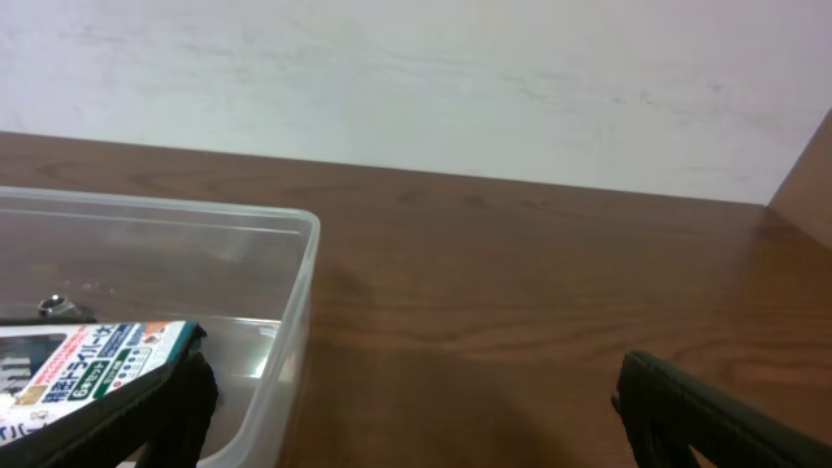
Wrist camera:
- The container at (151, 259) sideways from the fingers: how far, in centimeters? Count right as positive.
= -19.2
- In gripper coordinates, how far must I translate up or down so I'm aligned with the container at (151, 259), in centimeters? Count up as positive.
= -7.4
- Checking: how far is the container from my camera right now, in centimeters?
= 30.6
